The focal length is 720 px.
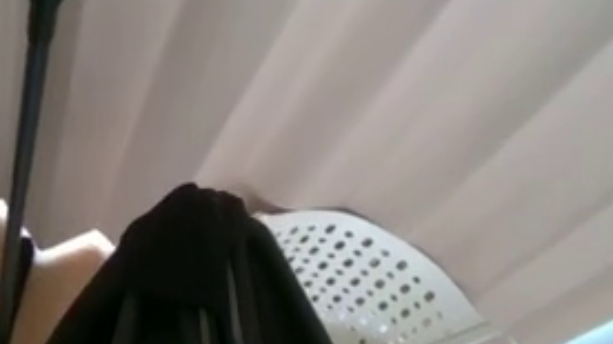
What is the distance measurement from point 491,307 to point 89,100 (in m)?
0.816

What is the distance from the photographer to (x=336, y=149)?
1080 millimetres

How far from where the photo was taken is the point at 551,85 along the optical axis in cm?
98.4

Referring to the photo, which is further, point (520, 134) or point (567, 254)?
point (567, 254)

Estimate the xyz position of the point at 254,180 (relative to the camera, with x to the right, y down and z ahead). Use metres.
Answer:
(-0.087, 0.015, 1.212)

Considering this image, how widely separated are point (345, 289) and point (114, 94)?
58.8 centimetres

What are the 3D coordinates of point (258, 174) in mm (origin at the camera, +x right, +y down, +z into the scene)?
(-79, 4, 1194)

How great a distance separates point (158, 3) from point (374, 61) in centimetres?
28.5

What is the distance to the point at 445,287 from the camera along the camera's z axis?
127.6 centimetres

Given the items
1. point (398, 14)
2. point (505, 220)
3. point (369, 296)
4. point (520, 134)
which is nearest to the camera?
point (398, 14)

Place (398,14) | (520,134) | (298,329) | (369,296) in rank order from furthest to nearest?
(369,296)
(520,134)
(398,14)
(298,329)

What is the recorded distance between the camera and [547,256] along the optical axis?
1249 mm

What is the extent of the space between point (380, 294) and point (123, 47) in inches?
26.09

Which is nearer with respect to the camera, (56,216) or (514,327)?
(56,216)

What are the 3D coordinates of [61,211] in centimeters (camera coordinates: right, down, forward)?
(-43.4, 6.8, 124.5)

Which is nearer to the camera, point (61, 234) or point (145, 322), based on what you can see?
point (145, 322)

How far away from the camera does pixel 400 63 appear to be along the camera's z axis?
0.950 m

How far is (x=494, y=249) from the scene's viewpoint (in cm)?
126.3

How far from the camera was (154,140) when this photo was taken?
1.139m

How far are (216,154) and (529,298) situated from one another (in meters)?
0.633

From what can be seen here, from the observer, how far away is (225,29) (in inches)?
36.80

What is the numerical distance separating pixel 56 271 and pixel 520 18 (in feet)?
2.941

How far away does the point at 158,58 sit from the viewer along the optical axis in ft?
3.404
